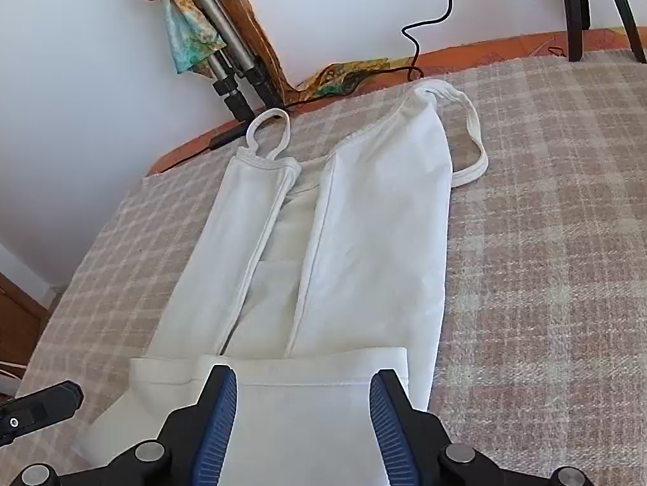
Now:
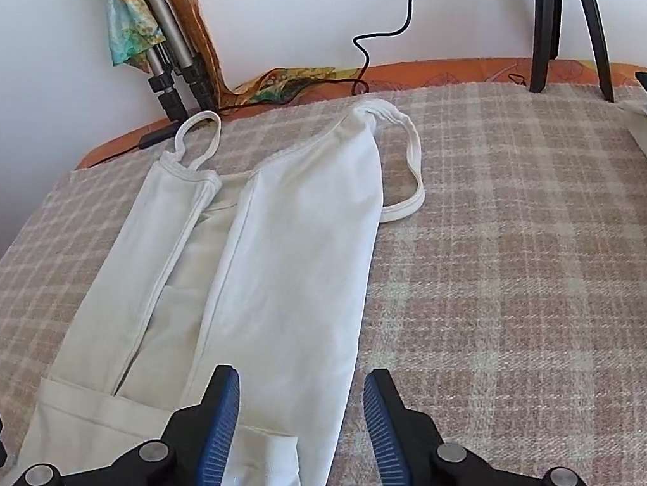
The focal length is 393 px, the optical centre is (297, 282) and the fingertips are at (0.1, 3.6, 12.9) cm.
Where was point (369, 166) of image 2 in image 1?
[436, 139]
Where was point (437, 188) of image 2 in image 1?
[498, 154]
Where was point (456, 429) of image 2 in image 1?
[539, 356]
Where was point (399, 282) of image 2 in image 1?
[475, 235]
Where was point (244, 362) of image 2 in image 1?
[345, 313]
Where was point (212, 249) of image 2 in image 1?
[300, 225]
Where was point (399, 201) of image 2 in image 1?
[466, 167]
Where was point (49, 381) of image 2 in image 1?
[140, 360]
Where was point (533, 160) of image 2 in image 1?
[579, 122]
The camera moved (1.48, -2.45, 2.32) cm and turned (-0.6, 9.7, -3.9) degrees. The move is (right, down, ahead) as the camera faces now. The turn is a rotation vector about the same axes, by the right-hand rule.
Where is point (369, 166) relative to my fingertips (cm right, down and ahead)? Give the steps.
In image 1: (436, 139)
Lens distortion: too large to triangulate
Depth by eye ≈ 24.1 cm
Right of the camera ≈ 4.6 cm
Down from the camera ≈ -7.4 cm
From the fingertips = (right, down, depth) − fingertips = (4.6, -7.4, 24.1) − (0.1, 3.6, 12.9) = (4.5, -11.0, 11.2) cm
Between the fingers? no
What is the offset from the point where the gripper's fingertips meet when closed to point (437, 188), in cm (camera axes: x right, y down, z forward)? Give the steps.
In image 1: (498, 154)
Lens distortion: too large to triangulate
Depth by eye ≈ 24.6 cm
Right of the camera ≈ 9.4 cm
Down from the camera ≈ -6.3 cm
From the fingertips = (right, down, depth) − fingertips = (9.4, -6.3, 24.6) − (0.1, 3.6, 12.9) = (9.3, -9.9, 11.7) cm
Between the fingers? no
